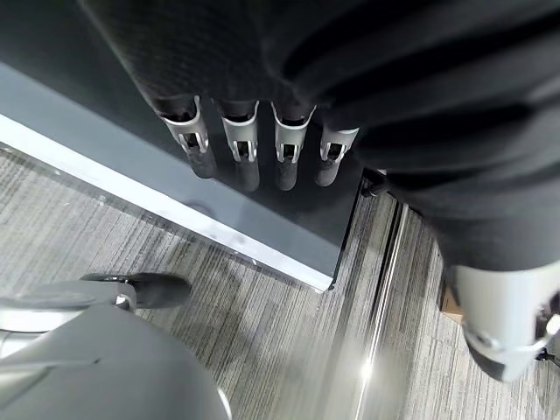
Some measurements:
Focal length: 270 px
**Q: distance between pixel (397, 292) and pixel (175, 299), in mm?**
525 mm

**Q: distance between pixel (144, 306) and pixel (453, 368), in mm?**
767 mm

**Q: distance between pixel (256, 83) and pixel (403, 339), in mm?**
746 mm

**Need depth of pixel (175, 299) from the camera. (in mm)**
499 mm

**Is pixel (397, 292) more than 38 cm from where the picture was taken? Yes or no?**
yes

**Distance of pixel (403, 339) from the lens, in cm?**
68.0 cm

